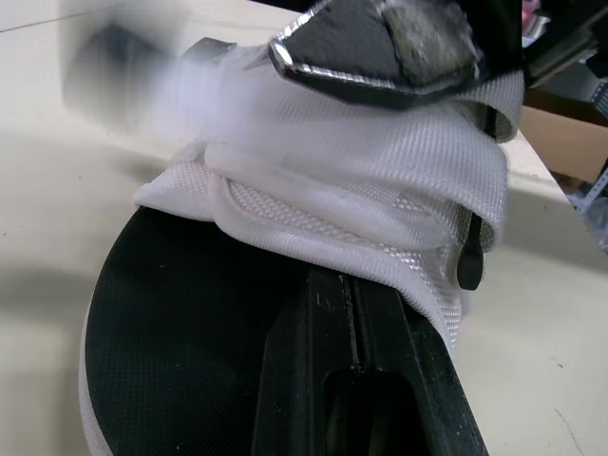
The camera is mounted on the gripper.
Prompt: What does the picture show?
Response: A close-up of black gripper parts by an item with white woven fabric bands and a dark textured base, on a pale surface.

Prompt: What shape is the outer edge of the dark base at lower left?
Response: It is curved and rounded.

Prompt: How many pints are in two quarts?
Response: There are four pints in two quarts.

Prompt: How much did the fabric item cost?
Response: Can't tell from the photo.

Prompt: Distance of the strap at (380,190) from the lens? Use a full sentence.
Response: The image puts the strap at (380,190) at a depth of 0.078 metres.

